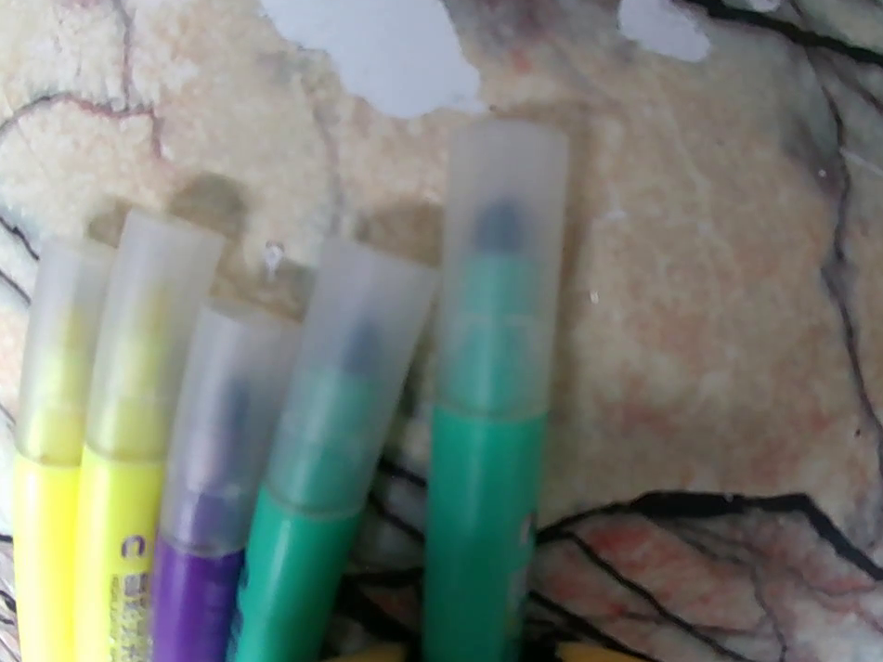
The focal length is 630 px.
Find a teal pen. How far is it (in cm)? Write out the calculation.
Location: (508, 168)
Edges: (432, 447), (541, 455)
Apparent span = sqrt((541 - 432)**2 + (455 - 447)**2) = 109 px
True span ~ 1.4 cm
Depth = focal length * true span / apparent span = 630 * 1.4 / 109 = 8.1 cm
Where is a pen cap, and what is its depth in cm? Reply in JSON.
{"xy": [75, 270], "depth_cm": 8.1}
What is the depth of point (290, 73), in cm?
8.4
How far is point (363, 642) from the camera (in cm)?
9.2
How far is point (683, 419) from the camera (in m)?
0.09
